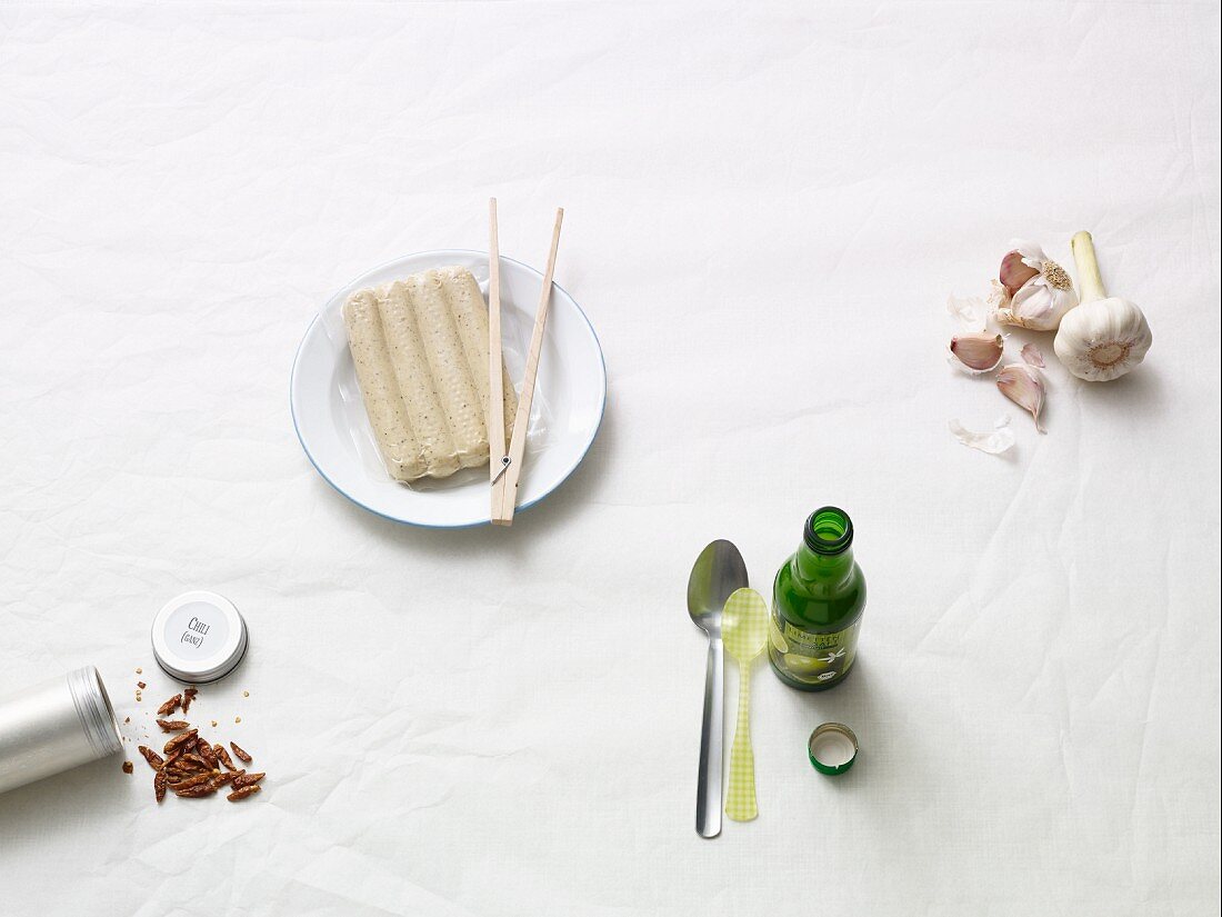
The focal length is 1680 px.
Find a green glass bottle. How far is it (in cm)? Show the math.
Position in the image: (817, 607)
Edge pixels: (804, 689), (831, 506)
Span in pixels = sqrt((831 - 804)^2 + (689 - 506)^2) = 185 px
Actual span ≈ 11.4 cm
Depth = focal length * actual span / span in pixels = 1680 * 11.4 / 185 = 103.5 cm
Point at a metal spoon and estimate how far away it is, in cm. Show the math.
Position in the image: (708, 619)
Edge pixels: (708, 836), (718, 540)
Span in pixels = sqrt((718 - 708)^2 + (836 - 540)^2) = 296 px
Actual span ≈ 19.8 cm
Depth = focal length * actual span / span in pixels = 1680 * 19.8 / 296 = 112.4 cm
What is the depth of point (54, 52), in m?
1.380
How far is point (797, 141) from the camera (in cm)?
132.2
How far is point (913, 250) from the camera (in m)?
1.271
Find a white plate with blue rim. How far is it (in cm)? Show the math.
Position in the image: (463, 489)
Edge pixels: (297, 430), (606, 367)
Span in pixels = sqrt((606 - 297)^2 + (430 - 367)^2) = 315 px
Actual span ≈ 22.3 cm
Depth = focal length * actual span / span in pixels = 1680 * 22.3 / 315 = 118.9 cm
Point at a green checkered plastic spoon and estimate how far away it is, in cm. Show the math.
Position in the image: (745, 653)
Edge pixels: (741, 819), (745, 589)
Span in pixels = sqrt((745 - 741)^2 + (819 - 589)^2) = 230 px
Actual span ≈ 15.2 cm
Depth = focal length * actual span / span in pixels = 1680 * 15.2 / 230 = 111.0 cm
